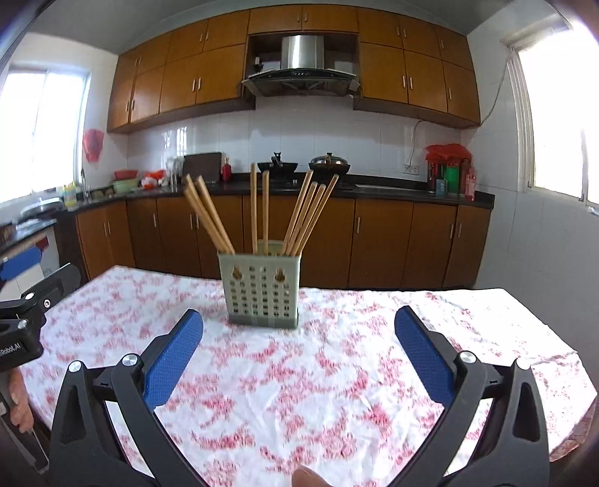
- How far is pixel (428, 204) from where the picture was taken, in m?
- About 1.414 m
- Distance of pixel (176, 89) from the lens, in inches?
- About 57.7 in
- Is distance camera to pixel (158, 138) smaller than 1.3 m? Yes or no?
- No
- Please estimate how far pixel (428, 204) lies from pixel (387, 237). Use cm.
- About 38.6 cm
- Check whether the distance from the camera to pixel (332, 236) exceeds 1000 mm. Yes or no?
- Yes
